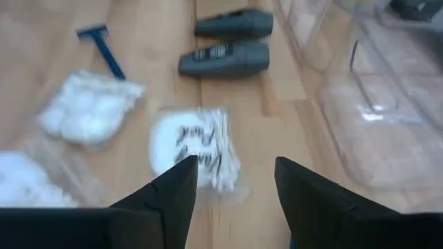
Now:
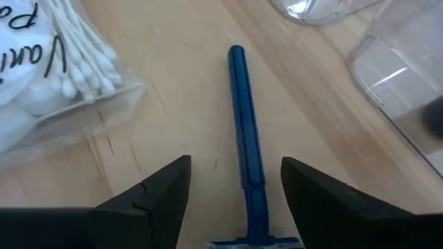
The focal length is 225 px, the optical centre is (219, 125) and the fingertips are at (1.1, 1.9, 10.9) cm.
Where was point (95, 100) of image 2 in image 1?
[221, 191]
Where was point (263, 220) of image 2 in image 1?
out of view
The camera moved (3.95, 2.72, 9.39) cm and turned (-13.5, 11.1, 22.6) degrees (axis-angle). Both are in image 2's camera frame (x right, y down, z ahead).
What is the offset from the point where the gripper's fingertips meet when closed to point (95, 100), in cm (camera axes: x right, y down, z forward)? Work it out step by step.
Same point in image 1: (221, 191)
Lens distortion: small
Corrected for the turn = (221, 191) rotated by (13.5, -11.1, -22.6) degrees = (193, 140)
Shift in x = 193 - 95 = 98 px
Pixels from centre = 193 - 219 = -26 px
Depth = (focal length × move right - pixels from centre × move ahead) / shift = (225 × 3.95 - (-26) × 9.39) / 98 = (888.75 - (-244.14)) / 98 = 1132.89 / 98 = 11.6 cm
Right of the camera = (x - centre x) × depth / focal length = (95 - 219) × 11.6 / 225 = -6.4 cm
Down from the camera = (y - centre y) × depth / focal length = (100 - 125) × 11.6 / 225 = -1.3 cm
From the fingertips = (right, down, depth) - fingertips = (-6.4, -1.3, 11.6) - (1.1, 1.9, 10.9) = (-7.5, -3.2, 0.7) cm
If I closed now, would that point be between the fingertips? no
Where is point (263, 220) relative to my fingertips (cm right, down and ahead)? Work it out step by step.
Same point in image 1: out of view, so can't triangulate
Depth by eye ≈ 9.5 cm
Right of the camera = (x - centre x) × depth / focal length = (263 - 219) × 9.5 / 225 = 1.9 cm
Down from the camera = (y - centre y) × depth / focal length = (220 - 125) × 9.5 / 225 = 4.0 cm
From the fingertips = (right, down, depth) - fingertips = (1.9, 4.0, 9.5) - (1.1, 1.9, 10.9) = (0.8, 2.1, -1.4) cm
If I closed now, would that point be between the fingertips? maybe
